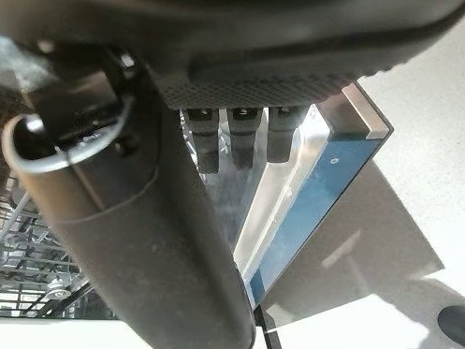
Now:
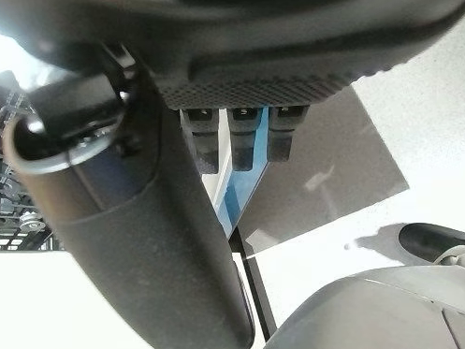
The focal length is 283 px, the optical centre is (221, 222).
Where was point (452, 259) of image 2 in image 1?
out of view
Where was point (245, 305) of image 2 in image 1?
on the gripper
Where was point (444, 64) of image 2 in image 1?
out of view
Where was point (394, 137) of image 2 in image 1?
[423, 214]
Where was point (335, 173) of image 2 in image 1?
[363, 246]
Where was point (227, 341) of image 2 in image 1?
on the gripper
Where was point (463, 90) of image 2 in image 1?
out of view
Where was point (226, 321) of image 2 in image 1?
on the gripper
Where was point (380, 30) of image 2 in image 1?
on the gripper
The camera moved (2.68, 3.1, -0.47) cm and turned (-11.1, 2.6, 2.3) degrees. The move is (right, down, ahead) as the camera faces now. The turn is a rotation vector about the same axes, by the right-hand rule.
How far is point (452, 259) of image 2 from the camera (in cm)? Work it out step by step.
Match in image 1: out of view, so can't triangulate
Estimated depth ~ 28.3 cm
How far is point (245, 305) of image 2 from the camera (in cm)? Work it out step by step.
Match in image 1: it moves with the camera, so can't triangulate
Estimated depth ~ 9.0 cm
